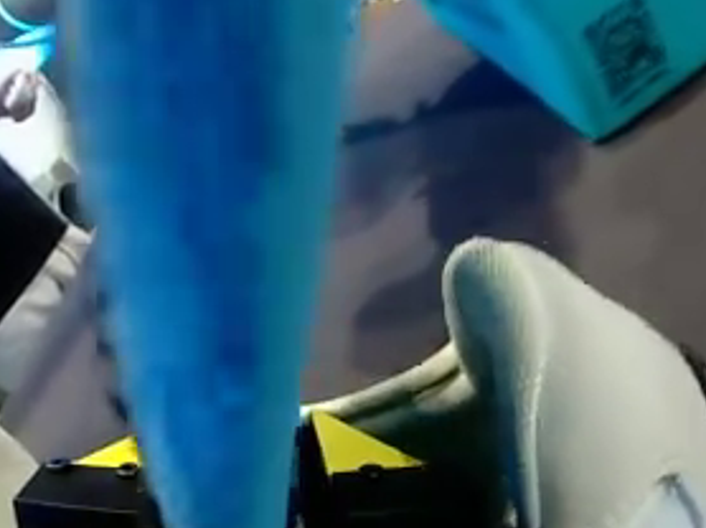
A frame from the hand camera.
(1) Depth estimate for the point at (445, 151), please. (in inches) No need to be exact.
Solution: 14
(2) Tell me the distance between the point at (407, 16) and the point at (62, 168). (in inches) No need to be exact.
Solution: 134
(3) Work out how much farther the point at (450, 151) lies from the camera than the point at (626, 255) does. (in inches) No need to be exact.
Solution: 6
(4) How far away from the viewer does the point at (407, 16) sit, in inches? No need to be exact.
Solution: 25
(5) What distance separates the point at (501, 145) from the camera, in inches? No need to be exact.
Solution: 13
(6) Tell me: the point at (544, 97) or the point at (62, 168), which is nearer the camera?
Solution: point at (544, 97)
